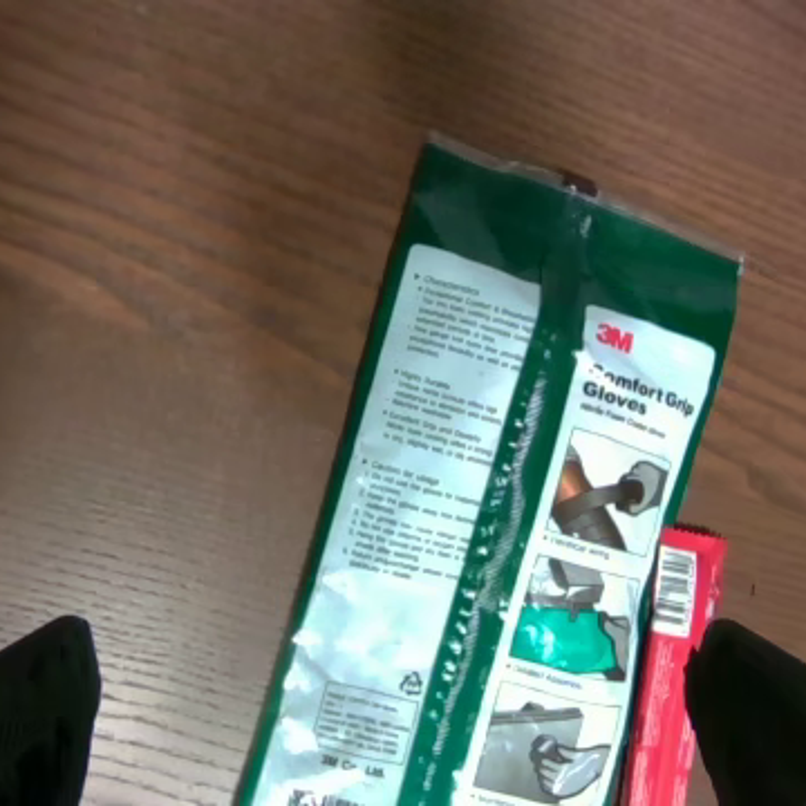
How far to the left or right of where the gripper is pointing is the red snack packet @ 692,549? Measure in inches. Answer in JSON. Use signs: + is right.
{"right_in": 4.7}

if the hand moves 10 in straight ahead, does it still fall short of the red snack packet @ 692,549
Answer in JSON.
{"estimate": false}

